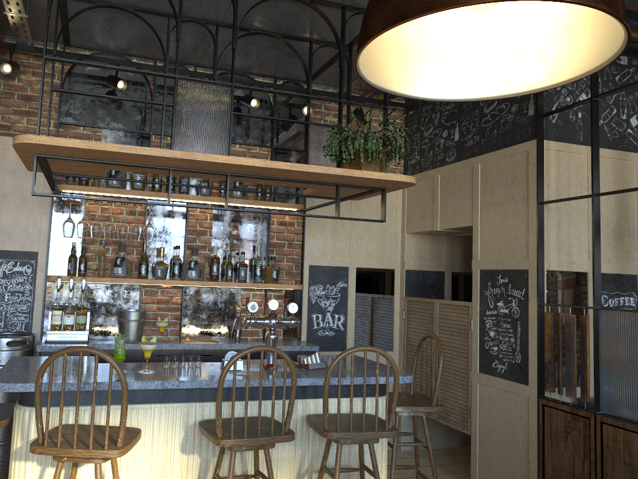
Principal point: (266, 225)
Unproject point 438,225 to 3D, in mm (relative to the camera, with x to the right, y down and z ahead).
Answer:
(1467, 1, 4698)

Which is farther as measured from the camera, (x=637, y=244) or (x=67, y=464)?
(x=637, y=244)

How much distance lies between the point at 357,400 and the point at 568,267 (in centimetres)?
173

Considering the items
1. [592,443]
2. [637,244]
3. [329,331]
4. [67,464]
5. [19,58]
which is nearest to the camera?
[67,464]

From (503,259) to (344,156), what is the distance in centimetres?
155

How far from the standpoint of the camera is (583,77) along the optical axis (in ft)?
2.78

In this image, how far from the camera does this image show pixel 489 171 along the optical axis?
4.14 m

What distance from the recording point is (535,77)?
0.92 metres

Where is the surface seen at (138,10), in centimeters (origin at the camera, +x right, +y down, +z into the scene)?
(-89, -148, 378)

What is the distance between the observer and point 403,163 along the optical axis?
5.34 m

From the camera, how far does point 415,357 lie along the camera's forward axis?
12.7 ft

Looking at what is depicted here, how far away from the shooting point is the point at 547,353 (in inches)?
138

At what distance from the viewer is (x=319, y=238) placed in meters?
5.00

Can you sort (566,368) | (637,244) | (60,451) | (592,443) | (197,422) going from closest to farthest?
(60,451)
(197,422)
(592,443)
(566,368)
(637,244)

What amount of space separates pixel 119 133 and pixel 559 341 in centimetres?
356

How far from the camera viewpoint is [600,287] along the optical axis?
3213mm

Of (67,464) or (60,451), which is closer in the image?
(60,451)

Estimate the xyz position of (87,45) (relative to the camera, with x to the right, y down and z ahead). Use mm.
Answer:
(-1454, -1450, 4439)

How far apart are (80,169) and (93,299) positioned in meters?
1.39

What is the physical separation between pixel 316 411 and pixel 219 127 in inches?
69.6

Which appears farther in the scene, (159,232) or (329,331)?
(329,331)

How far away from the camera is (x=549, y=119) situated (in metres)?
3.78

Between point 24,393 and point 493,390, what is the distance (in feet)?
10.2
